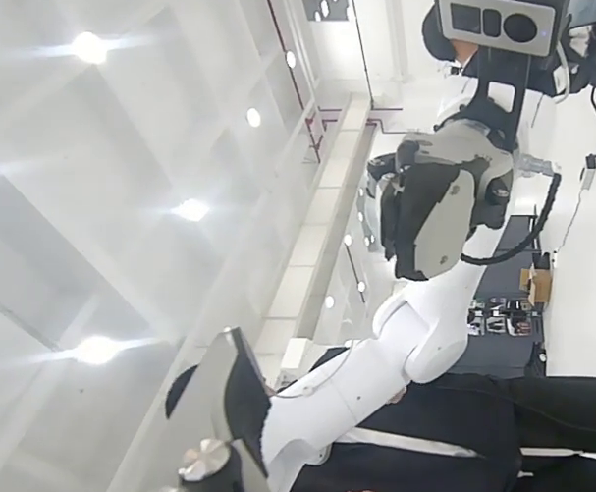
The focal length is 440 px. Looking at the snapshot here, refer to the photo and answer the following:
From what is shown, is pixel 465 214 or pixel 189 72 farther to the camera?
pixel 189 72

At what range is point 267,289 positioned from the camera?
553.8cm

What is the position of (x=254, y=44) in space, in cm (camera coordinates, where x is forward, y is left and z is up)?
(563.9, 34.7, 219.8)

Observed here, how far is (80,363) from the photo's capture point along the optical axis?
418.2cm

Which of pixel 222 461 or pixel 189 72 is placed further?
pixel 189 72

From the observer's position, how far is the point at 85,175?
14.040 ft

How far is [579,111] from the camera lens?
305.0cm

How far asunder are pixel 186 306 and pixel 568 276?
3.623 meters

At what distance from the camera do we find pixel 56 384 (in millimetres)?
4051

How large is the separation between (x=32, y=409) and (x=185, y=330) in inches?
47.77

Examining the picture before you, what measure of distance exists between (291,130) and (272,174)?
867 millimetres

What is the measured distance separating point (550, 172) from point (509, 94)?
6.3cm

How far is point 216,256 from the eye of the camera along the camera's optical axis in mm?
5116

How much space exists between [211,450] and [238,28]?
18.950 feet

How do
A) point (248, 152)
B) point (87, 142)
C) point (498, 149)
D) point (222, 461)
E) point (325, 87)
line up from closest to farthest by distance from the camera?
point (222, 461) → point (498, 149) → point (87, 142) → point (248, 152) → point (325, 87)

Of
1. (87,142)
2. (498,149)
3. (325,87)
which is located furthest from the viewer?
(325,87)

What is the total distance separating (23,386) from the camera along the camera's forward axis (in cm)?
395.4

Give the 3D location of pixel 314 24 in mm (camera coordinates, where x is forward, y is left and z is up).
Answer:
(6466, -334, 2906)

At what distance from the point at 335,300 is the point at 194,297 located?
1677 millimetres

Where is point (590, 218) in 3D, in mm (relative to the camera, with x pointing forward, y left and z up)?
(2798, -2117, 240)

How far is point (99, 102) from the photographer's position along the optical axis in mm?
4414

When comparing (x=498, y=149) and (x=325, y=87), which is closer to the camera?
(x=498, y=149)

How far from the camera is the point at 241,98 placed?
5.380 meters
